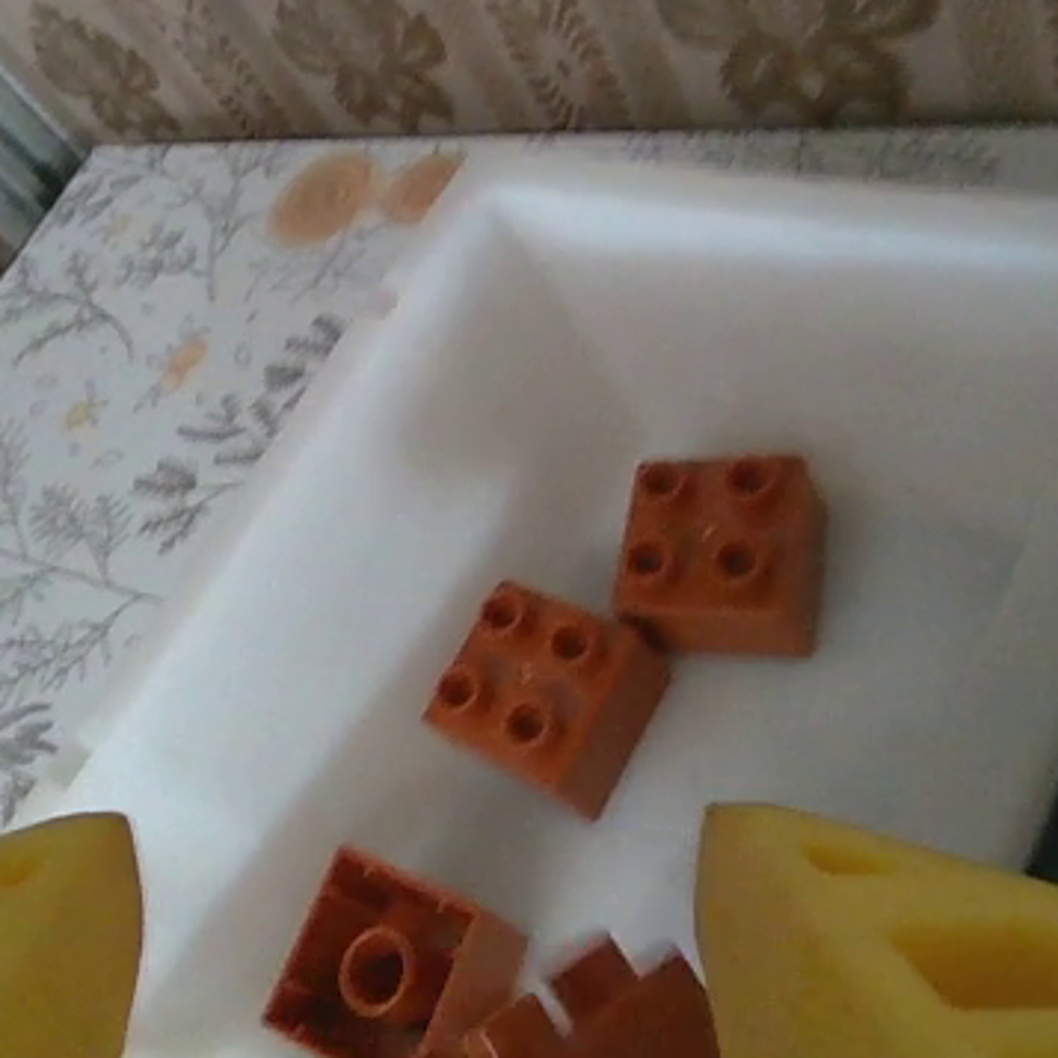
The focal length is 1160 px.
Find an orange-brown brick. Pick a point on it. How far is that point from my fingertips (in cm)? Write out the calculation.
Where the fingertips would meet: at (420, 866), depth ≈ 9.3 cm
Orange-brown brick: at (552, 686), depth ≈ 20.6 cm
Forward = object depth - fingertip depth = 20.6 - 9.3 = 11.3 cm
Right of the fingertips ≈ 2.5 cm
Down from the fingertips ≈ 1.1 cm
Distance = √(forward² + right² + down²) = √(11.3² + 2.5² + 1.1²) = 11.6 cm
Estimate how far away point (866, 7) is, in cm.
26.2
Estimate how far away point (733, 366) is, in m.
0.200
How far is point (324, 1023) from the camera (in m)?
0.190
